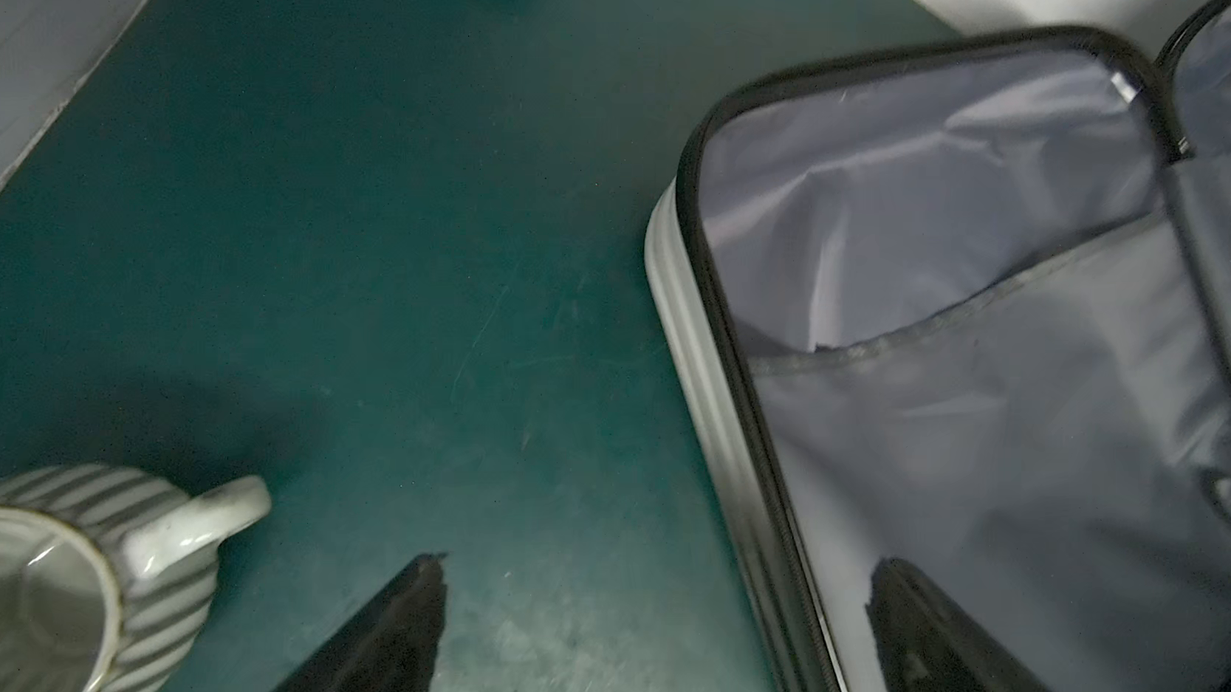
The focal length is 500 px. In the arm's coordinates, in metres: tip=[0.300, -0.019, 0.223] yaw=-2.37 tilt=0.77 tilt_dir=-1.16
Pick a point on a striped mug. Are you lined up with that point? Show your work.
Striped mug: at (88, 546)
Spot straight below the gripper: (548, 494)
Offset right in the image ≈ -0.164 m
Offset up in the image ≈ -0.005 m
Image right, in the arm's axes = (cos(yaw), sin(yaw)) = (cos(-2.37), sin(-2.37)) = (-0.717, -0.697)
Image up, in the arm's axes = (-sin(yaw), cos(yaw)) = (0.697, -0.717)
Move = offset right × image right + offset up × image up = -0.164 × (-0.717, -0.697) + (-0.005) × (0.697, -0.717) = (0.114, 0.118) m
Target = tip + move = (0.300, -0.019) + (0.114, 0.118) = (0.414, 0.099) m
Length of the move = √(0.114² + 0.118²) = 0.164 m
Lined up (within 0.02 m)? 0.164 ≥ 0.02, so no
